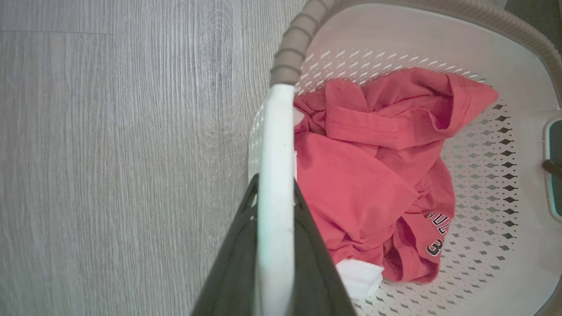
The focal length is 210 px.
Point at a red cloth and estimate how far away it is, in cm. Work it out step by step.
Position in the image: (375, 127)
Edge pixels: (341, 259), (406, 69)
Size in pixels = √((406 - 341)² + (259 - 69)²) = 201 px
True size ≈ 17.9 cm
Depth = focal length × true size / size in pixels = 210 × 17.9 / 201 = 18.7 cm
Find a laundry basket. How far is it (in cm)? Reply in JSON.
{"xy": [356, 40], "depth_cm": 15.0}
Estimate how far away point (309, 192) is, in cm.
17.8
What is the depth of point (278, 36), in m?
0.268
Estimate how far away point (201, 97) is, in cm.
23.6
